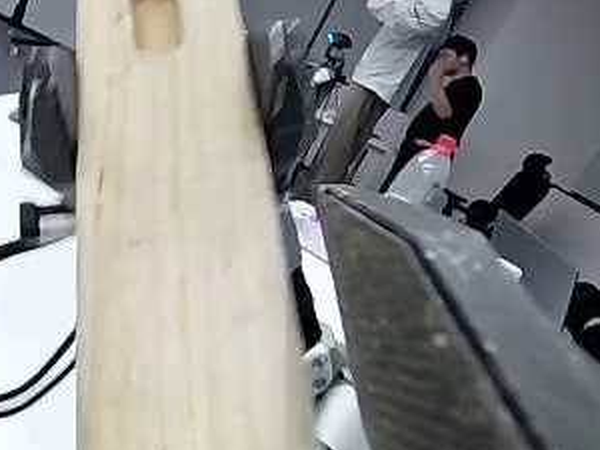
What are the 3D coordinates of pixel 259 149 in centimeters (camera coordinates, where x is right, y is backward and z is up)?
(-0.8, -11.3, 1.4)

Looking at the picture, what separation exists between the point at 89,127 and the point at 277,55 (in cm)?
3.9

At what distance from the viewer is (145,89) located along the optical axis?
11.0 cm

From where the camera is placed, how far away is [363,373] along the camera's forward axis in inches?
3.84

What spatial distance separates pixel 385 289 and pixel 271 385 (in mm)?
26

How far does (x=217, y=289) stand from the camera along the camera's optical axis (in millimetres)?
96

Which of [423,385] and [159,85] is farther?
[159,85]

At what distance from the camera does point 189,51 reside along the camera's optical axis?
11.4 cm

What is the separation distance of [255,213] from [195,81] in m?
0.03

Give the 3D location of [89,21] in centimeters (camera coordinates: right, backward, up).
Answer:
(-4.1, -11.2, 4.0)

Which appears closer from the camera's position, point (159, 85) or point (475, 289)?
point (475, 289)

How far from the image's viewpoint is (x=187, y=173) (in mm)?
106

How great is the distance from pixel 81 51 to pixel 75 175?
0.03 m

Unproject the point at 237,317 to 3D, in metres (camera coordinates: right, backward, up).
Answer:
(-0.010, -0.095, -0.014)

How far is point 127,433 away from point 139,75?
0.211ft

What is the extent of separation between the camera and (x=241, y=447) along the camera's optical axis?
0.09 meters

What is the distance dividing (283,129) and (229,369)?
0.05 metres

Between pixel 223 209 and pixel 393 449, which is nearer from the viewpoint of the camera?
pixel 393 449

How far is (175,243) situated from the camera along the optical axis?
99 millimetres

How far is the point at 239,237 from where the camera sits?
4.13 inches

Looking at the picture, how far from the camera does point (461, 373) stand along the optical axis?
6.7cm
